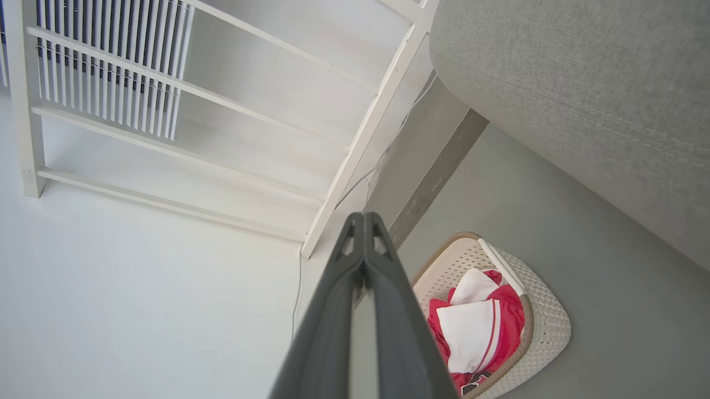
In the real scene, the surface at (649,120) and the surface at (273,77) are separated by 99.4cm, point to point.
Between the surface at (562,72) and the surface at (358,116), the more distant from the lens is the surface at (358,116).
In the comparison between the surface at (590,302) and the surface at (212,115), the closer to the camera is the surface at (590,302).
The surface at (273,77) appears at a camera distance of 94.3cm.
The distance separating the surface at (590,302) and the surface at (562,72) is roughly 37.4cm.
